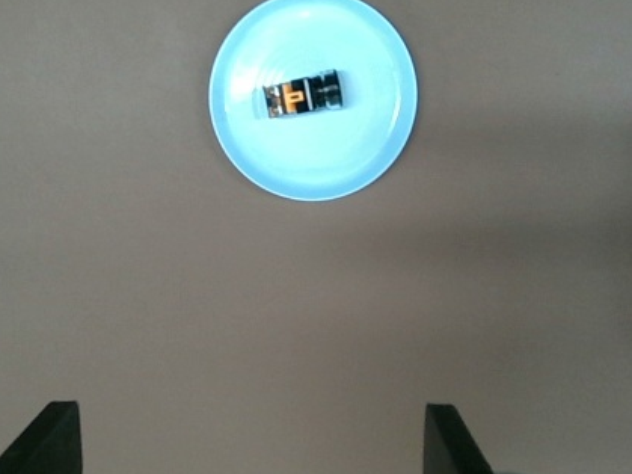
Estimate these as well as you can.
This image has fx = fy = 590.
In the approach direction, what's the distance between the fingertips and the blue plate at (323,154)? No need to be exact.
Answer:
around 0.39 m
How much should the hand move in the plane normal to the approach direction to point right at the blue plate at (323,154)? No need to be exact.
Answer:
0.04 m to the right, then 0.08 m up
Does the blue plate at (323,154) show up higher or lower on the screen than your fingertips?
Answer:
higher
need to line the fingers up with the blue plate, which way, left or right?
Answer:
right
